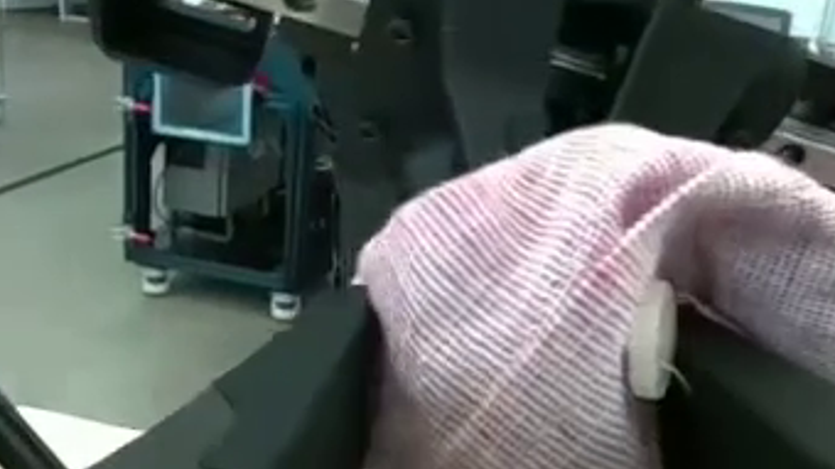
Q: from the fingertips, is the cloth at [629, 354] under 11 millimetres away
A: No
